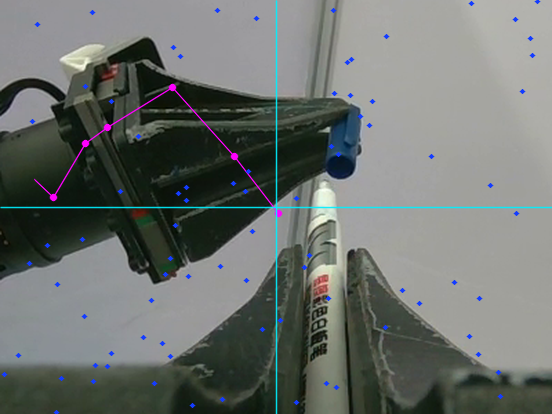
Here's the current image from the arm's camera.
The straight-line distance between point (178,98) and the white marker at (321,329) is 17.3 centimetres.
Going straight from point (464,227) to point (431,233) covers 5.5 centimetres.
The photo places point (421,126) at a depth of 86.4 centimetres.
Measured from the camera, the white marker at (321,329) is 11.9 centimetres away.
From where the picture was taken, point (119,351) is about 82.7 centimetres away.
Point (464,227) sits 83.0 centimetres from the camera.
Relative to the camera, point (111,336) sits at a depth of 81.1 centimetres.
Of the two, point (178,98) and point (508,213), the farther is point (508,213).
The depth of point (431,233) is 86.7 centimetres.
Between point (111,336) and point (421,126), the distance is 52.1 centimetres.
